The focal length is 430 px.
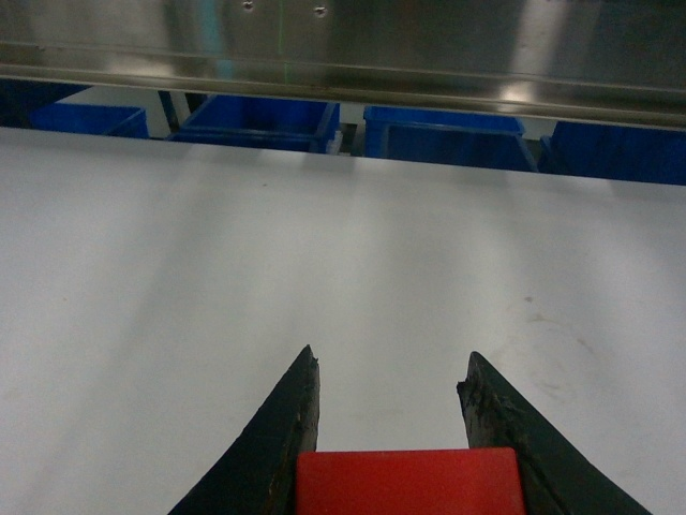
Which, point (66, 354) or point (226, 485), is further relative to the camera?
point (66, 354)

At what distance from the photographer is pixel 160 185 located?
0.43 m

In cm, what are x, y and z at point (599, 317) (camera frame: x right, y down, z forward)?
(19.5, 3.8, 33.6)

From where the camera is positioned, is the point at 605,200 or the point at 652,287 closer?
the point at 652,287

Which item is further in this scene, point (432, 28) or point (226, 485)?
point (432, 28)

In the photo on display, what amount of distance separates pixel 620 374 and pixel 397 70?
290 millimetres

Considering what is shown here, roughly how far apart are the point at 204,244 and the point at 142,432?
16.7 centimetres

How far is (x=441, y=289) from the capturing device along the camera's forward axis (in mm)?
351

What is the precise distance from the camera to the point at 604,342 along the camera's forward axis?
0.32m

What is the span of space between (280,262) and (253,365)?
9.8cm

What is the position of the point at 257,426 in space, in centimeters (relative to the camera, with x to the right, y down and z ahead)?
(-1.6, 2.7, 7.2)

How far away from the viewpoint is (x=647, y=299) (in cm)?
34.9

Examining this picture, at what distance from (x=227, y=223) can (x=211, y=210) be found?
25 mm

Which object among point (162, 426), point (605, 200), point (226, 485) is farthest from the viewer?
point (605, 200)

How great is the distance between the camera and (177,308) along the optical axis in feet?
1.09

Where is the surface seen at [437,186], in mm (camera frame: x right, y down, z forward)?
(88, -84, 441)

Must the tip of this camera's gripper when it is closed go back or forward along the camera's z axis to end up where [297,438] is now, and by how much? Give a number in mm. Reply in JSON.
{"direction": "back", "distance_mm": 24}

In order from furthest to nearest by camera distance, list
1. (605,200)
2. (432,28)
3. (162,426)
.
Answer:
(605,200)
(432,28)
(162,426)

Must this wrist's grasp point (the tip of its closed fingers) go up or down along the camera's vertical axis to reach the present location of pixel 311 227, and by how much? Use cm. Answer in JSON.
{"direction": "up", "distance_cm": 6.0}

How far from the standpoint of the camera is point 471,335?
1.052 feet

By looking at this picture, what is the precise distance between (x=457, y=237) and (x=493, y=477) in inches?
13.25

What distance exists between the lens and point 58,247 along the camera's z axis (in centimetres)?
37.2

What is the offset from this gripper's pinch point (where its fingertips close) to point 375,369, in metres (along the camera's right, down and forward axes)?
(0.008, 0.048, 0.198)

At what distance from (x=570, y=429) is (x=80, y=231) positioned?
1.389 feet

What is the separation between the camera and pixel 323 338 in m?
0.32

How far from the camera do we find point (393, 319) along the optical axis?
0.33 metres

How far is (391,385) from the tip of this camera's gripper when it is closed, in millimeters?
199
